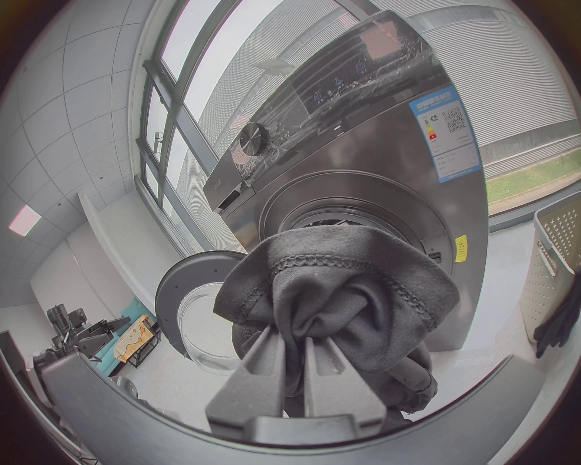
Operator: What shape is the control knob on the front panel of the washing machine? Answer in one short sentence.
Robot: The knob is round.
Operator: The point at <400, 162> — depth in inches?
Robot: 6.7 inches.
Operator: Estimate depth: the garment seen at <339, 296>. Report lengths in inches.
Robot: 2.8 inches.
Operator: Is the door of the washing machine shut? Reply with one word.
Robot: No
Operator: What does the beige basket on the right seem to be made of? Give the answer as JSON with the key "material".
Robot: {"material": "plastic"}
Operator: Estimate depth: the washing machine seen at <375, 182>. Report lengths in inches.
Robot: 8.1 inches.
